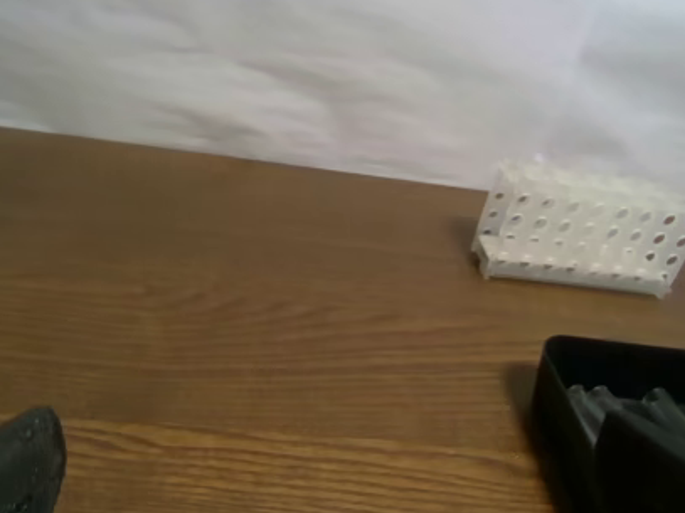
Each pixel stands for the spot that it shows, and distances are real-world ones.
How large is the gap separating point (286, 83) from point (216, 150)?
0.372 feet

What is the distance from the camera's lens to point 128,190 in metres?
0.51

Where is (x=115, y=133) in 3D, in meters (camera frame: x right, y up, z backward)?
(-0.256, 0.138, -0.601)

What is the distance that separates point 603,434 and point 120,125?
0.61 metres

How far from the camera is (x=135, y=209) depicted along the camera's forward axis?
48.5 centimetres

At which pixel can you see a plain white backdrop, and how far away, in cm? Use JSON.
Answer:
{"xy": [219, 39], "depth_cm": 55.2}

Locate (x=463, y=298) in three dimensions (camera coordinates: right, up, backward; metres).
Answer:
(0.100, -0.035, -0.455)

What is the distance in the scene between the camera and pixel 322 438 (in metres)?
0.31

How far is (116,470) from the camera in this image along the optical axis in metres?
0.27

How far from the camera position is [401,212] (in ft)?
1.87

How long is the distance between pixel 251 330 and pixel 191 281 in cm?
7.1

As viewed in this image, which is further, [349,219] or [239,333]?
[349,219]

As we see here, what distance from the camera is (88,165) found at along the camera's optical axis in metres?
0.54

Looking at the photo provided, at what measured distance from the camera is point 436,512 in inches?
11.20

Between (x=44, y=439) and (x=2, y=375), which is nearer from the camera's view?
(x=44, y=439)

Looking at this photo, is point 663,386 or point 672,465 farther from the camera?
point 663,386

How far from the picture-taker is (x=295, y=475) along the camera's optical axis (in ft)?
0.94

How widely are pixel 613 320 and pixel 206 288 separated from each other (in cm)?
33.8
